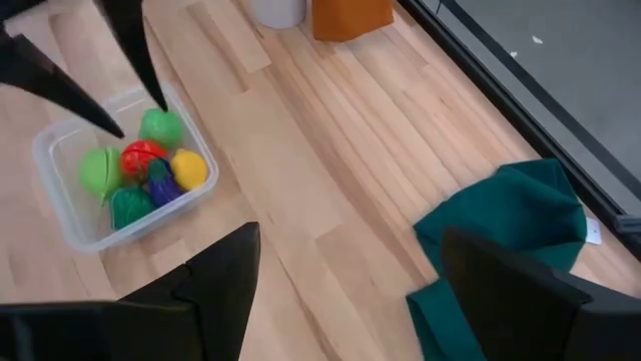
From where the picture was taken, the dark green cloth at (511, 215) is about 40.2 centimeters away.
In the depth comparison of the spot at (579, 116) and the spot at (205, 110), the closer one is the spot at (205, 110).
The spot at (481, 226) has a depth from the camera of 39.6 centimeters.
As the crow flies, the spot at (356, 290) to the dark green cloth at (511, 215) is 21.4 centimeters.
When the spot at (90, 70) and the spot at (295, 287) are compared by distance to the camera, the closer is the spot at (295, 287).
